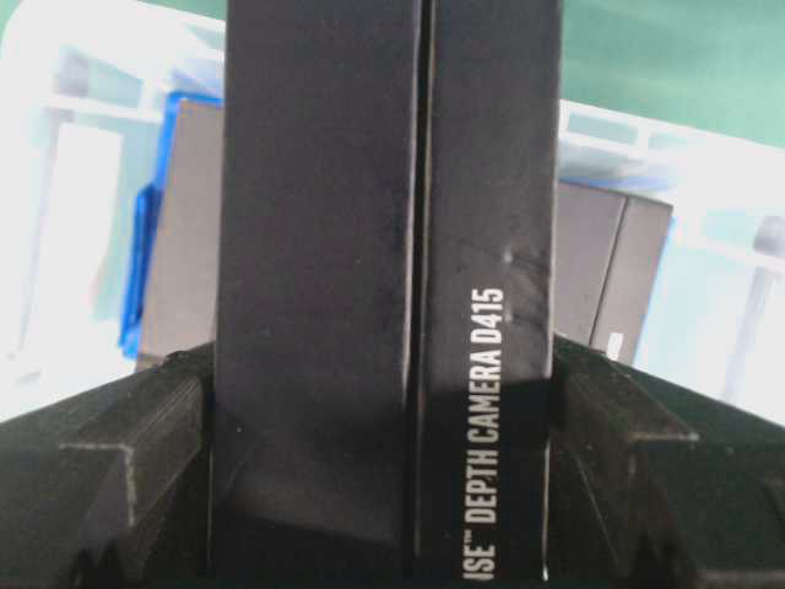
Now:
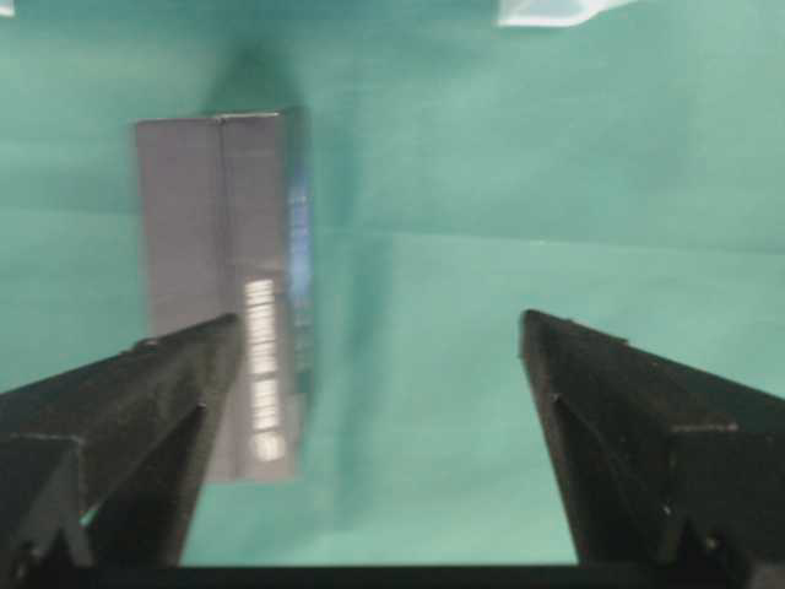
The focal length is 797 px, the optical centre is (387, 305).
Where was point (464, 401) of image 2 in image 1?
out of view
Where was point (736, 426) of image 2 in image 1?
on the gripper
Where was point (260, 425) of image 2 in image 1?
out of view
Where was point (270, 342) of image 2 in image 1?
out of view
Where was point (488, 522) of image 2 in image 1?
out of view
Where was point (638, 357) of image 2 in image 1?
on the gripper
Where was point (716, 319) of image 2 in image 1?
out of view
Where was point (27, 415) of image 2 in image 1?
on the gripper
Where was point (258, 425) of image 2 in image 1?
out of view
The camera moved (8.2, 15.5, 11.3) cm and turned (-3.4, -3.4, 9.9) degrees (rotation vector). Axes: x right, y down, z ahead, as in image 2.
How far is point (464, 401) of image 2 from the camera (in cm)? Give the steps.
Same point in image 1: out of view, so can't triangulate
Depth by eye ≈ 40.4 cm
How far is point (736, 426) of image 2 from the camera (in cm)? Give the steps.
Same point in image 1: it moves with the camera, so can't triangulate
Depth by eye ≈ 9.3 cm
